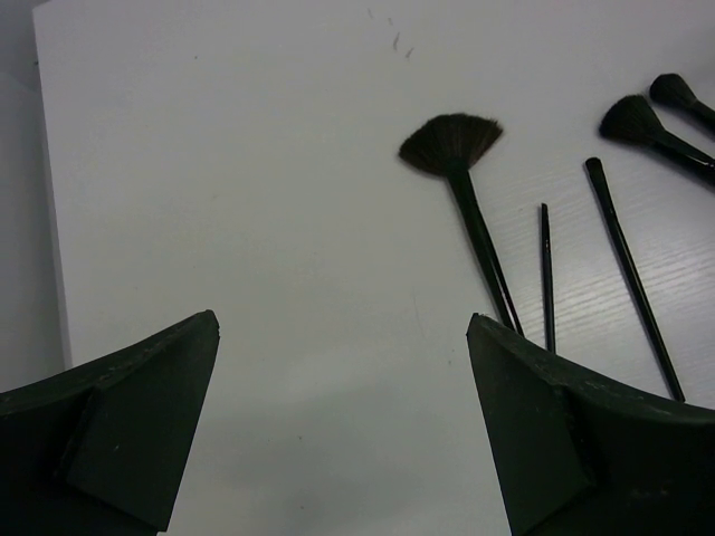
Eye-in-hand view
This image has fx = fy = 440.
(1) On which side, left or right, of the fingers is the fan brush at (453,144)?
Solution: Right
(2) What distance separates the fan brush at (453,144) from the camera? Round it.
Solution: 0.34 meters
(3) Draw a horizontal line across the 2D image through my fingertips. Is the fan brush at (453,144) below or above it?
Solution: Above
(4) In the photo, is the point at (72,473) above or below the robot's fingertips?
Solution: Below
